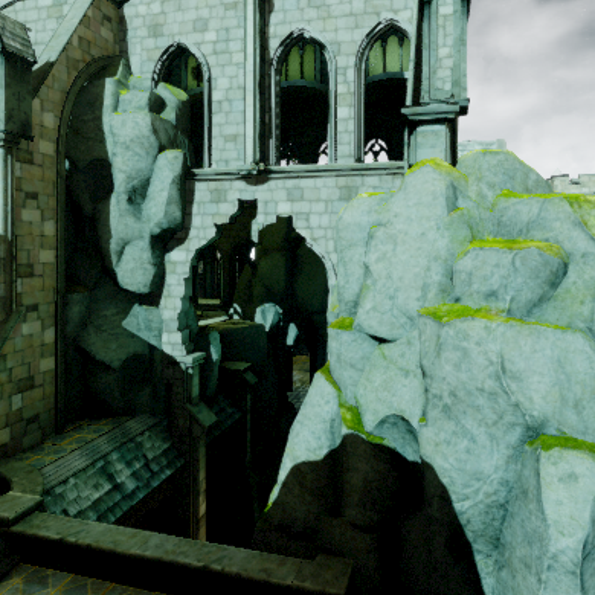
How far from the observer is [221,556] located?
395 inches

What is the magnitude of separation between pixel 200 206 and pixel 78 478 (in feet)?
29.0

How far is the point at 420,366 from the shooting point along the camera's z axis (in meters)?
8.58

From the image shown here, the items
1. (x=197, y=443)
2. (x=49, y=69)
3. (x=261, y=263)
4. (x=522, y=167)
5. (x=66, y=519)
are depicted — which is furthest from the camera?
(x=261, y=263)

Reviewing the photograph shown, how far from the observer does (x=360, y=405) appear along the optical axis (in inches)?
395

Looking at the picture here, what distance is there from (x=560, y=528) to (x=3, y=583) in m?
10.3

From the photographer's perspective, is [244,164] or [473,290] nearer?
[473,290]

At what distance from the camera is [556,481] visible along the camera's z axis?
6.62 metres

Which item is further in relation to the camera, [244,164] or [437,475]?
[244,164]

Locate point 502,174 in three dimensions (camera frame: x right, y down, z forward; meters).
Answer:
(4.07, -2.46, 9.24)

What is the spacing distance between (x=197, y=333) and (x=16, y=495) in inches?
330

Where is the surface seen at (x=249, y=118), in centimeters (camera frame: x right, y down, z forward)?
(-154, -593, 1551)

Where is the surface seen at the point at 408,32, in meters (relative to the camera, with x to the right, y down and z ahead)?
(3.49, -8.34, 14.33)

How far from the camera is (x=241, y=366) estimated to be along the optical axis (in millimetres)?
22347

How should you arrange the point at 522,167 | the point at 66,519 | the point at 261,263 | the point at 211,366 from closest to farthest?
the point at 522,167
the point at 66,519
the point at 211,366
the point at 261,263

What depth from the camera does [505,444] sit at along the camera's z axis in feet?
24.4

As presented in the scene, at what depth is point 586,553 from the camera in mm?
6483

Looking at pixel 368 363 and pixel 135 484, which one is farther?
pixel 135 484

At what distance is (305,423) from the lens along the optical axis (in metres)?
10.7

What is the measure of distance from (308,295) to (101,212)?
15.2 meters

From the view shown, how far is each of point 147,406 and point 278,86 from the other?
12.0 meters

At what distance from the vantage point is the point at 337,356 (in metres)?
10.3

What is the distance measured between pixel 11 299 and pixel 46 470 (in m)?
4.70
